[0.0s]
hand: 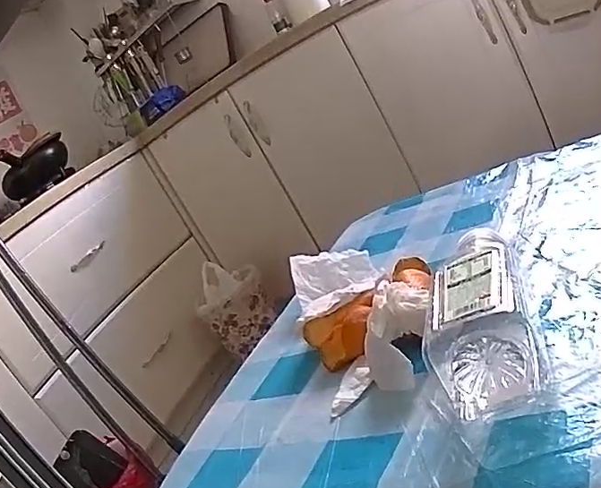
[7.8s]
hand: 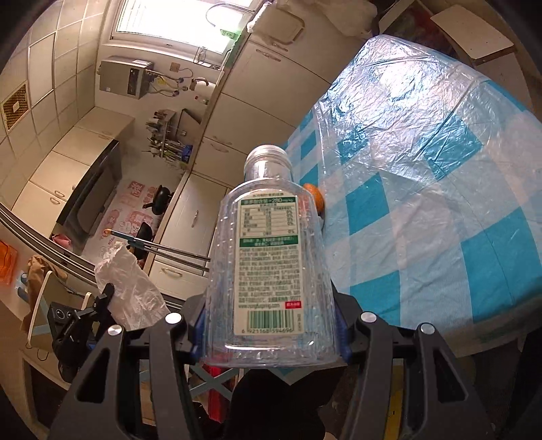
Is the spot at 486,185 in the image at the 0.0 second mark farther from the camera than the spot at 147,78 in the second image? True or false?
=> false
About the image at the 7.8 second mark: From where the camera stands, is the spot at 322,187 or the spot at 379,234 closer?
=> spot at 379,234
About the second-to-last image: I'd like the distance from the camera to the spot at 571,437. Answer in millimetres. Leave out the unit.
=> 217
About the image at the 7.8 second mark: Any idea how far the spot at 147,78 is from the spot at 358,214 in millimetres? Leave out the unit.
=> 2046
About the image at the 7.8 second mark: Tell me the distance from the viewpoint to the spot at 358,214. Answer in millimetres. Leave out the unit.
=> 199
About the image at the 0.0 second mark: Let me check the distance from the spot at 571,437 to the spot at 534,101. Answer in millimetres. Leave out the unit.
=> 1143
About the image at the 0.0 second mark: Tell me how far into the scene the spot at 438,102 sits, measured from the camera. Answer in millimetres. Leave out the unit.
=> 1301
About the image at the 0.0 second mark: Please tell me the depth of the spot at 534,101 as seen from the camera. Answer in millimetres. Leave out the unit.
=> 1191
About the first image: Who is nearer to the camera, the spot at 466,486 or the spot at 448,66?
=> spot at 466,486
